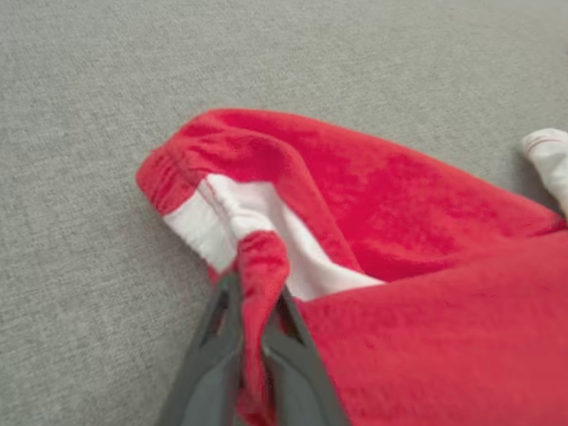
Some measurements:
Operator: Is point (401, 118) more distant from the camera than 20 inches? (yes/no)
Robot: No
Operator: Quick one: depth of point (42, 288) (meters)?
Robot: Point (42, 288) sits 0.111 meters from the camera.
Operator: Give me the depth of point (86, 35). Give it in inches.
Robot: Point (86, 35) is at a depth of 7.5 inches.
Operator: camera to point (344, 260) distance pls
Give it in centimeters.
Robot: Point (344, 260) lies at roughly 12.0 centimeters from the camera.
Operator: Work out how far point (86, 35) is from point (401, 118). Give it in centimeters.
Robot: From point (86, 35) to point (401, 118) it is 15.8 centimeters.
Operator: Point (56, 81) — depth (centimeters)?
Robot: Along the camera's viewing axis, point (56, 81) is 16.5 centimeters out.
